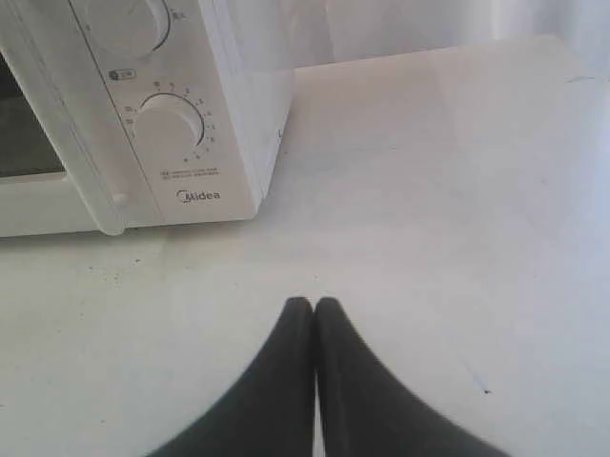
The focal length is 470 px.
Between the point at x=449, y=58 and the point at x=431, y=247, what's the distance (millimeters)? Number only. Answer: 414
The point at x=486, y=190 is how far from the camera (millimeters)? Number only. Answer: 401
the point at x=271, y=99 further than 200 millimetres from cam
Yes or no? Answer: Yes
Looking at this photo, is the point at x=448, y=161 farther from the camera than the point at x=431, y=247? Yes or no? Answer: Yes
Need the farther of the point at x=449, y=58 and the point at x=189, y=137 from the camera. Answer: point at x=449, y=58
The point at x=168, y=256 is how far from the camera (millimeters)? Number only. Answer: 388
